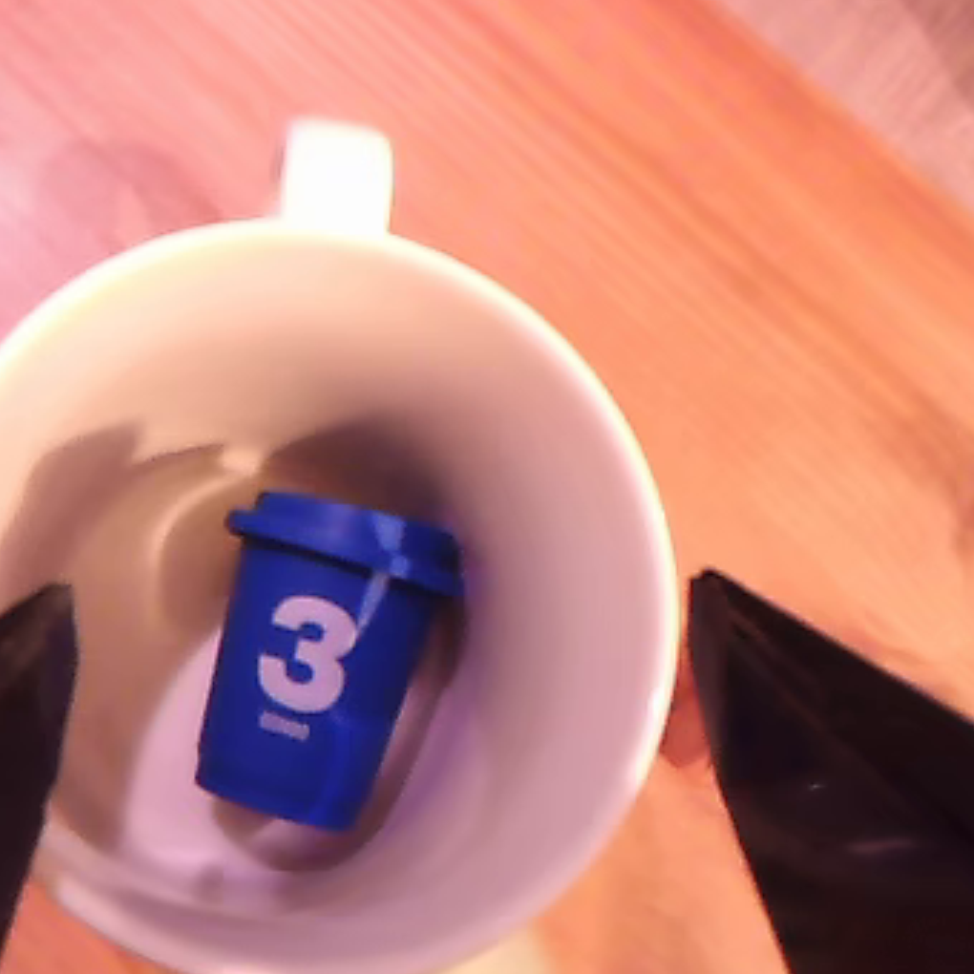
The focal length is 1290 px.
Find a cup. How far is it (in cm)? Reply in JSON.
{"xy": [299, 350], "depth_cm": 16.9}
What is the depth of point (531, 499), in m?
0.162
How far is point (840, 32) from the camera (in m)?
1.211
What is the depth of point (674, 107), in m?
0.260
